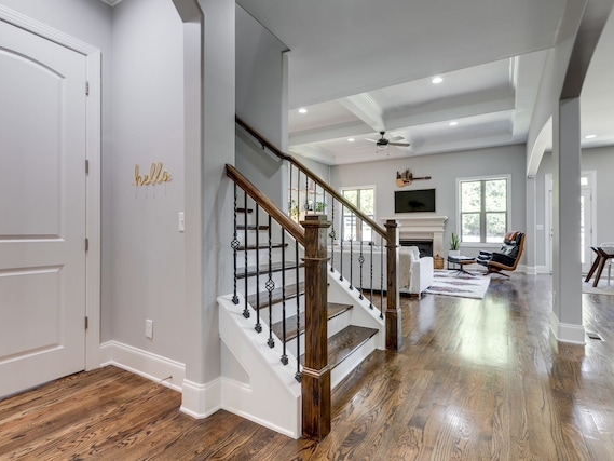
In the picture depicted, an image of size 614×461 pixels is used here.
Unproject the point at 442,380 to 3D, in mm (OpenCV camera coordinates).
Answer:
(941, 1034, 2250)

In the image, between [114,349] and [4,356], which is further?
[114,349]

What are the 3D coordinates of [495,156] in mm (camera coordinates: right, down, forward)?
(4489, -1765, 7685)

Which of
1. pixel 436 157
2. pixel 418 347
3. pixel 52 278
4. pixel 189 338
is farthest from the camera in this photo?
pixel 436 157

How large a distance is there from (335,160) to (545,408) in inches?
322

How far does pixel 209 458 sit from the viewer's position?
1.56 meters

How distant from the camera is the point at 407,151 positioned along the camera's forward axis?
8.21 m

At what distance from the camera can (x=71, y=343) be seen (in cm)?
243

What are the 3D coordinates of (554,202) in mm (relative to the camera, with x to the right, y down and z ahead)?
(2454, -278, 3188)

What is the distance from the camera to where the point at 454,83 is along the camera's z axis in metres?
4.83

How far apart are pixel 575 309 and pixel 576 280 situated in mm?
265

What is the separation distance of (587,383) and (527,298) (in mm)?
2922

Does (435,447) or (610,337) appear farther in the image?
(610,337)

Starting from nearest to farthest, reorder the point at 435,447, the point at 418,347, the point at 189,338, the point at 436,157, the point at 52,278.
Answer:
1. the point at 435,447
2. the point at 189,338
3. the point at 52,278
4. the point at 418,347
5. the point at 436,157

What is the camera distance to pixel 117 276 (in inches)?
102

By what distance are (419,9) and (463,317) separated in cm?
313

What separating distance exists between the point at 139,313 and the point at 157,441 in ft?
3.26

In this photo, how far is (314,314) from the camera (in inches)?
66.6

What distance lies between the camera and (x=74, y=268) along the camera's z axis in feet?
8.03

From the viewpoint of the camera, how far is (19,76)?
2207 millimetres

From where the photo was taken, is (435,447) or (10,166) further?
(10,166)

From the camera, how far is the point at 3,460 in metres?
1.60

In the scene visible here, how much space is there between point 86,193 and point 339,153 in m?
7.32
